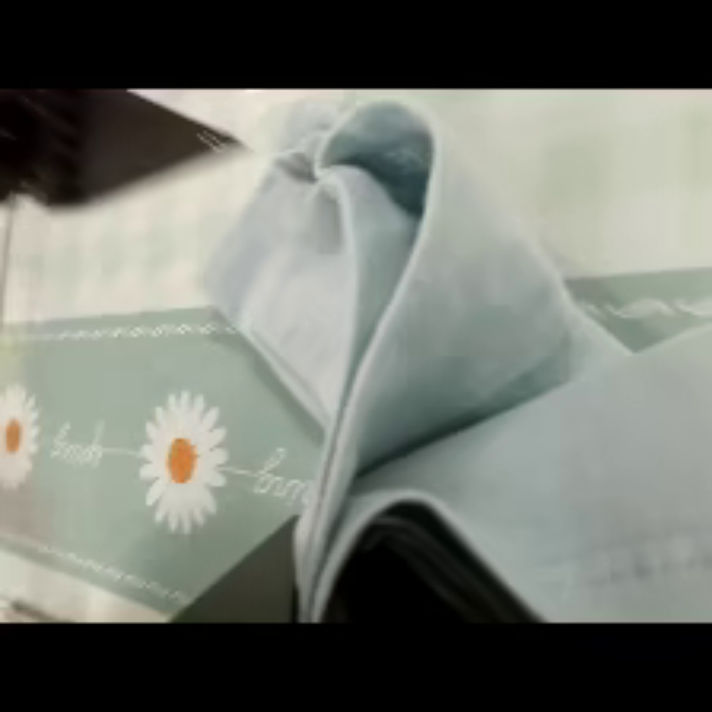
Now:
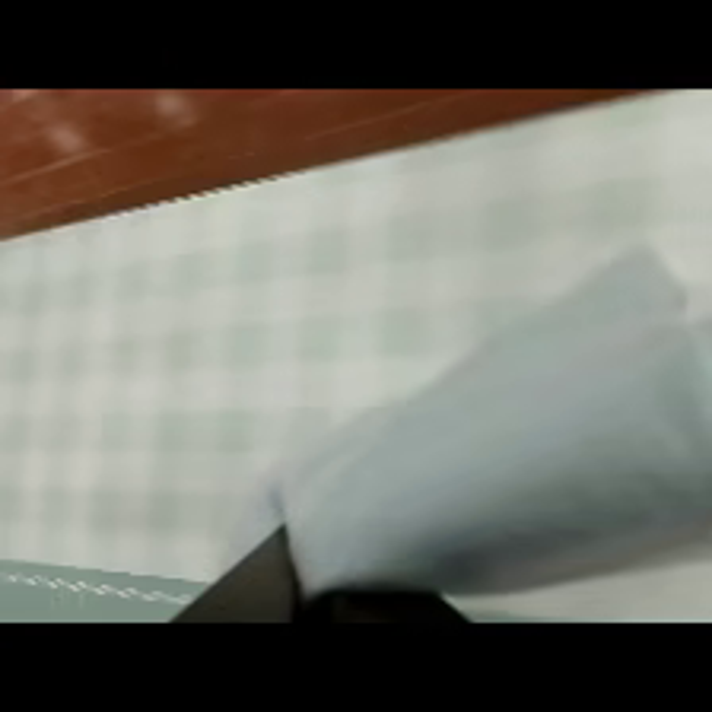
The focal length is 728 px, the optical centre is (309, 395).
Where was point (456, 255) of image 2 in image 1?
out of view
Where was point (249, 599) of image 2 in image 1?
on the gripper
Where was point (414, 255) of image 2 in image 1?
out of view
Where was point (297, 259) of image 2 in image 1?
out of view
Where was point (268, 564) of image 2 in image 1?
on the gripper
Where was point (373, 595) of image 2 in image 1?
on the gripper
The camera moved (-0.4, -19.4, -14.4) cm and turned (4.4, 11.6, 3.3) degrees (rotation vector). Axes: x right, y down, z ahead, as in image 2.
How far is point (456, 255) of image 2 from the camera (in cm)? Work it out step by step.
Match in image 1: out of view, so can't triangulate
Depth by eye ≈ 57.6 cm
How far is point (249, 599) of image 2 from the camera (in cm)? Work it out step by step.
Match in image 1: it moves with the camera, so can't triangulate
Depth by eye ≈ 14.0 cm
